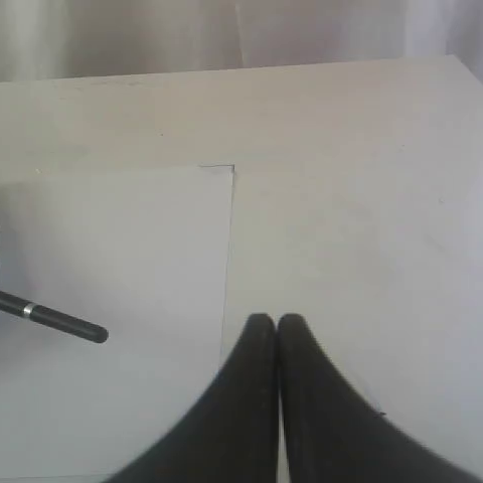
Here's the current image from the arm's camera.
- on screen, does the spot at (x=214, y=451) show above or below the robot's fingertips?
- The spot at (x=214, y=451) appears below the robot's fingertips in the image.
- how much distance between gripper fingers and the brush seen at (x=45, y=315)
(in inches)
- Something like 8 in.
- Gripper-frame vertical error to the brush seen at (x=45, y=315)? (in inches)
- It's 3 in down.
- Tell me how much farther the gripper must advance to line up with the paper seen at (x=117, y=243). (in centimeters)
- 27 cm from the fingertips.
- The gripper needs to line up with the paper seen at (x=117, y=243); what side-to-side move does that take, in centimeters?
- 12 cm to the left, more or less.
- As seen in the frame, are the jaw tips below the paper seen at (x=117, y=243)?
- Yes.
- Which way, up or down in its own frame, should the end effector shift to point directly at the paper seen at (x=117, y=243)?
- Move down.
